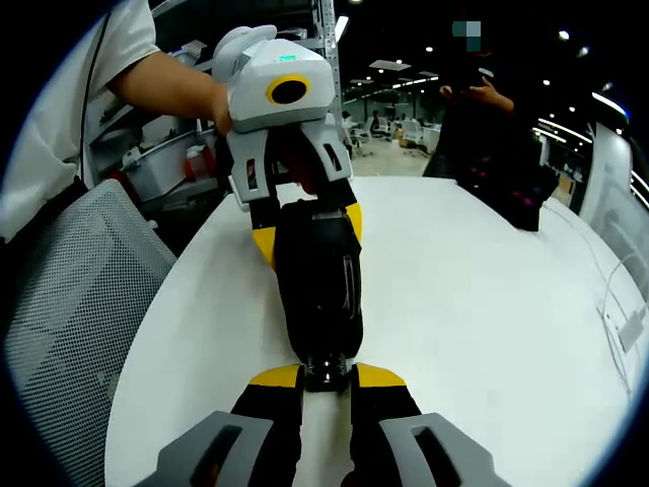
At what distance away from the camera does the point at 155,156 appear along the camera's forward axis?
730 mm

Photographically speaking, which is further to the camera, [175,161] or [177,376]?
[175,161]

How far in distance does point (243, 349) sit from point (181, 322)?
0.081m

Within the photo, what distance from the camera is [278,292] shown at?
19.7cm

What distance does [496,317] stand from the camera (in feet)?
0.464

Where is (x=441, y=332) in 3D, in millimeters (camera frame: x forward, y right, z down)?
(142, 89, 59)

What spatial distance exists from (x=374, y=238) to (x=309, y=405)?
0.198 m

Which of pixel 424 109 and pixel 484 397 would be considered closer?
pixel 484 397

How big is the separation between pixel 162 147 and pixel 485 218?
1311mm

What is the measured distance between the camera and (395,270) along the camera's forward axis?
0.207 metres

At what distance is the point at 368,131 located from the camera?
14.925 feet

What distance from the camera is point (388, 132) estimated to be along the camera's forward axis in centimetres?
456.3

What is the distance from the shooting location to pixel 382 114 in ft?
14.534

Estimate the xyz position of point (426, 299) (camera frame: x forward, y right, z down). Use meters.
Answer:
(0.171, 0.087, 0.038)

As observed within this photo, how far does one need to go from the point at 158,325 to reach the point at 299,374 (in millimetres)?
171

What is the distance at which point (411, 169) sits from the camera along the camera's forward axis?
2852 mm

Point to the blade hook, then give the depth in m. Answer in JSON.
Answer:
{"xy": [325, 371], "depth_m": 0.114}

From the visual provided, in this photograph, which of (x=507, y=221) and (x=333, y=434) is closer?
(x=333, y=434)
